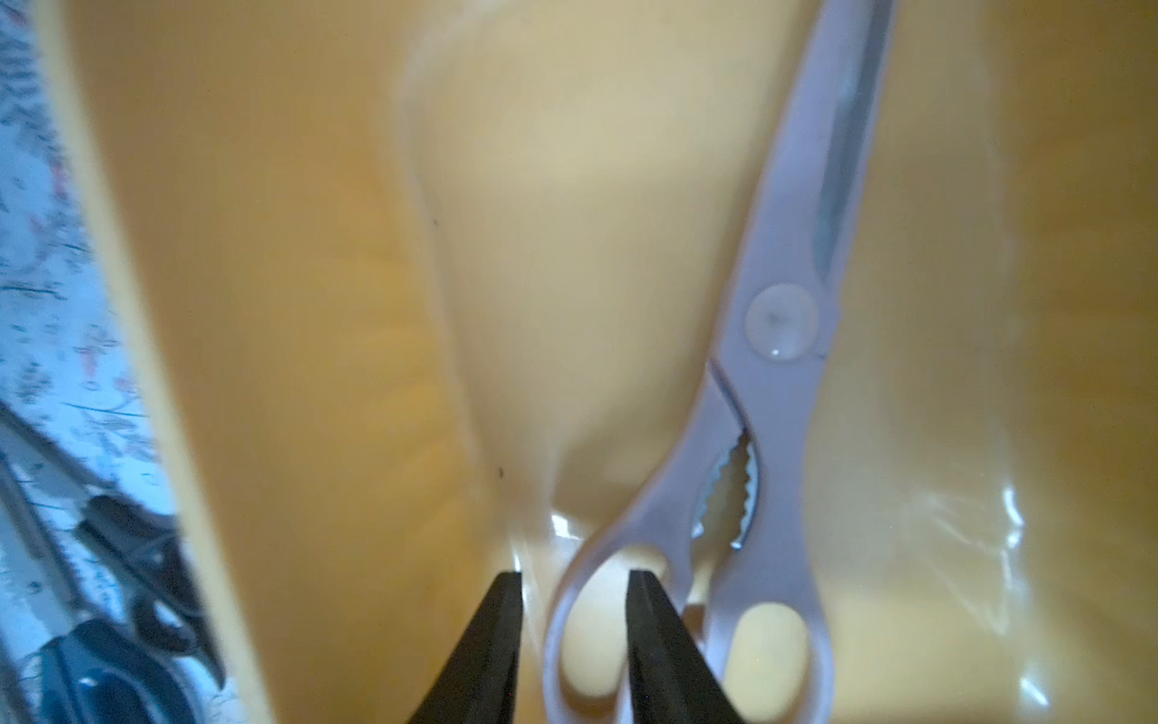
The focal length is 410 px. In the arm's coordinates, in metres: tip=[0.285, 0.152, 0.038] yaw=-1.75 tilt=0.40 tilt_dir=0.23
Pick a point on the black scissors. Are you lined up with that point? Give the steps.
Black scissors: pixel (130, 536)
Going straight down, the gripper lands at: (586, 550)
Offset right in the image ≈ -0.162 m
Offset up in the image ≈ -0.012 m (measured in the arm's xy plane; from this camera angle, the point appears above the landing spot)
Image right, in the arm's axes = (cos(yaw), sin(yaw)) = (cos(-1.75), sin(-1.75)) = (-0.178, -0.984)
Image up, in the arm's axes = (-sin(yaw), cos(yaw)) = (0.984, -0.178)
Move = offset right × image right + offset up × image up = -0.162 × (-0.178, -0.984) + (-0.012) × (0.984, -0.178) = (0.017, 0.162) m
New position = tip + move = (0.285, 0.152) + (0.017, 0.162) = (0.302, 0.314) m
Distance to move = √(0.017² + 0.162²) = 0.163 m
Lined up (within 0.02 m)? 0.163 ≥ 0.02, so no
